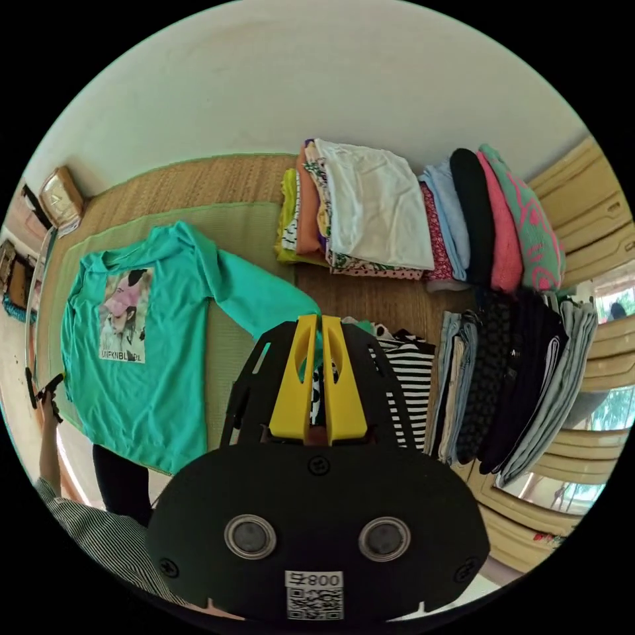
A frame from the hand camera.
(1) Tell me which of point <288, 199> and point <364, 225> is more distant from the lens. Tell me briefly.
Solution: Point <288, 199> is more distant.
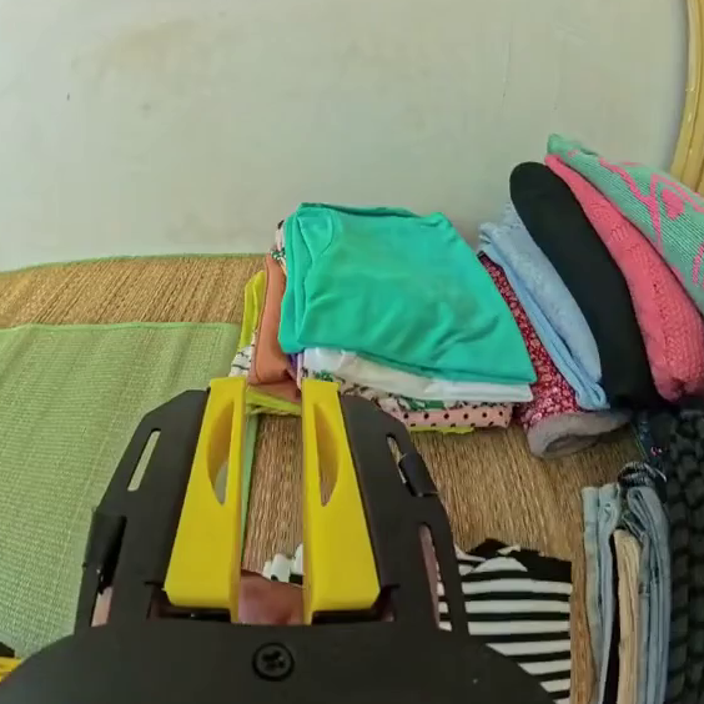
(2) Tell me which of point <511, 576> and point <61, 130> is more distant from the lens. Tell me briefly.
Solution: Point <61, 130> is more distant.
